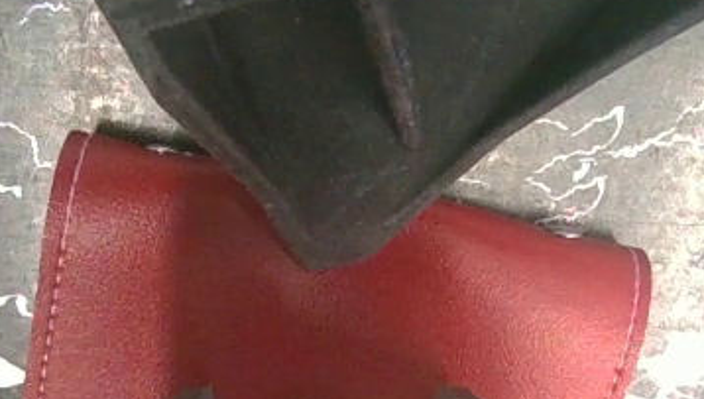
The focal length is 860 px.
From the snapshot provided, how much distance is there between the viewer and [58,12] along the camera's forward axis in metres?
0.152

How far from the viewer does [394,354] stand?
14.7 centimetres

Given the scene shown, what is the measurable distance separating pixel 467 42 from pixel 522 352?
65 millimetres

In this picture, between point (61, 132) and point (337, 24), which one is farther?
point (61, 132)

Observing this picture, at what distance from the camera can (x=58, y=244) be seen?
0.457 ft

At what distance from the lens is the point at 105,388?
0.144m

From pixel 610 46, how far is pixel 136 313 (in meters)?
0.086

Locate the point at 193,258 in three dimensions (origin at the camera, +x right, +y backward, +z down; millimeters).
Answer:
(-26, -142, 10)

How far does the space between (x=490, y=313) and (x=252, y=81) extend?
0.066 m

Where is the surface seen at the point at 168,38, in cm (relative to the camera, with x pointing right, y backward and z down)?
(-1.8, -8.3, -1.5)

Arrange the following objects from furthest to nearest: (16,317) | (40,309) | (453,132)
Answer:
(16,317) > (40,309) > (453,132)

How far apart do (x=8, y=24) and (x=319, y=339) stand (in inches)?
3.06

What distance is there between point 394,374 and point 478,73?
0.061m

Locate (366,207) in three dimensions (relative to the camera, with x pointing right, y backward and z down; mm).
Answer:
(2, -129, 1)

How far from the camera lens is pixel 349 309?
145mm

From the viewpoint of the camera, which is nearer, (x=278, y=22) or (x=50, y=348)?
(x=278, y=22)

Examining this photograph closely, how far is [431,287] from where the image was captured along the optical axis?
0.146 m

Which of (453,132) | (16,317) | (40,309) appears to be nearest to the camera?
(453,132)

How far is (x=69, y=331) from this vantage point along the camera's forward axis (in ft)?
0.466

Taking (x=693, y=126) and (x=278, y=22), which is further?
(x=693, y=126)

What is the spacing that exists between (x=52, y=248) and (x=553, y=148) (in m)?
0.092

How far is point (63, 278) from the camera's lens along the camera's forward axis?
140mm

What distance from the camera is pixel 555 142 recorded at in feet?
0.531
